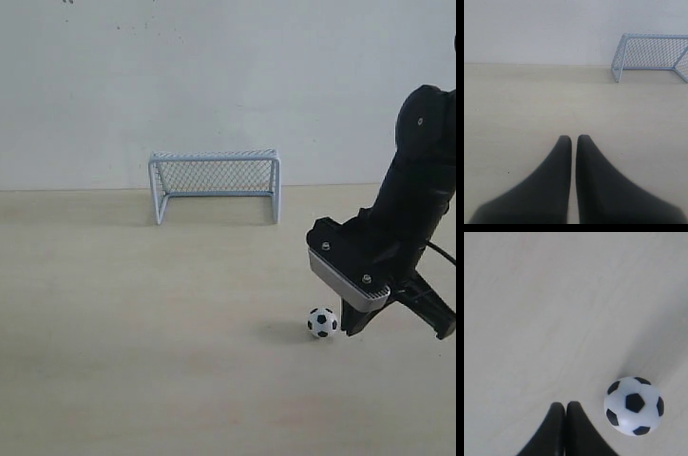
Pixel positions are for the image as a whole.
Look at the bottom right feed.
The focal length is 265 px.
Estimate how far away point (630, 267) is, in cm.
17.2
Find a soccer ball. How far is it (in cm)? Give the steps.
Position in the image: (633, 405)
Opposite edges: (604, 406), (663, 406)
Span in the image = 663 - 604 = 59 px
Real span ~ 3.3 cm
Distance = focal length * real span / span in the image = 265 * 3.3 / 59 = 14.8 cm
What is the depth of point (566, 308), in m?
0.171
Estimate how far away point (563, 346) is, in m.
0.174
